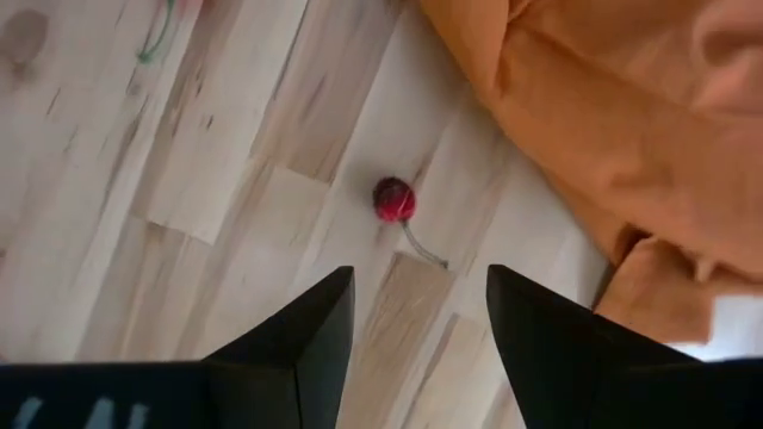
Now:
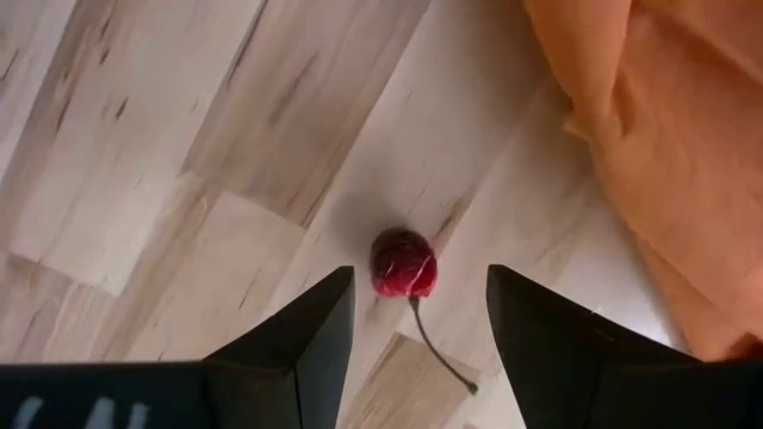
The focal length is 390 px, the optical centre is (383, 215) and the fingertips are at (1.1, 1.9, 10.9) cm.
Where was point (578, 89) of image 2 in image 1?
[473, 74]
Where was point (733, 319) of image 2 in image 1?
[616, 214]
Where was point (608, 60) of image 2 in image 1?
[491, 56]
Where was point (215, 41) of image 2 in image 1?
[263, 74]
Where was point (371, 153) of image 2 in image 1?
[366, 132]
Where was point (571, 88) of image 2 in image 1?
[469, 74]
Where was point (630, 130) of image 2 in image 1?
[506, 95]
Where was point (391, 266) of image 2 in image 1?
[386, 200]
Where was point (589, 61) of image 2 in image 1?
[478, 56]
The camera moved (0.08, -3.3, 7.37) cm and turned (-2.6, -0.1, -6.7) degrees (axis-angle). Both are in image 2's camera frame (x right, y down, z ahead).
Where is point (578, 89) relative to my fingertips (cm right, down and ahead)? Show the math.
Match in image 1: (473, 74)
Lens distortion: small
With the camera's turn undone = (473, 74) rotated by (2.6, 0.1, 6.7) degrees = (492, 65)
Parallax in x = 492 - 578 = -86 px
Pixels from centre = 492 - 383 = 109 px
Depth = (focal length * move right - pixels from centre * move ahead) / parallax = (390 * 0.08 - 109 * 7.37) / (-86) = (31.2 - 803.33) / (-86) = -772.13 / (-86) = 9.0 cm
Right of the camera = (x - centre x) * depth / focal length = (578 - 383) * 9.0 / 390 = 4.5 cm
Down from the camera = (y - centre y) * depth / focal length = (89 - 215) * 9.0 / 390 = -2.9 cm
Offset = (right, down, depth) - fingertips = (4.5, -2.9, 9.0) - (1.1, 1.9, 10.9) = (3.4, -4.8, -1.9) cm
Between the fingers? no
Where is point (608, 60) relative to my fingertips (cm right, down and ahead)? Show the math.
Match in image 1: (491, 56)
Lens distortion: small
With the camera's turn undone = (491, 56) rotated by (2.6, 0.1, 6.7) degrees = (513, 49)
Parallax in x = 513 - 608 = -95 px
Pixels from centre = 513 - 383 = 130 px
Depth = (focal length * move right - pixels from centre * move ahead) / parallax = (390 * 0.08 - 130 * 7.37) / (-95) = (31.2 - 958.1) / (-95) = -926.9 / (-95) = 9.8 cm
Right of the camera = (x - centre x) * depth / focal length = (608 - 383) * 9.8 / 390 = 5.7 cm
Down from the camera = (y - centre y) * depth / focal length = (60 - 215) * 9.8 / 390 = -3.9 cm
Offset = (right, down, depth) - fingertips = (5.7, -3.9, 9.8) - (1.1, 1.9, 10.9) = (4.6, -5.8, -1.1) cm
Between the fingers? no
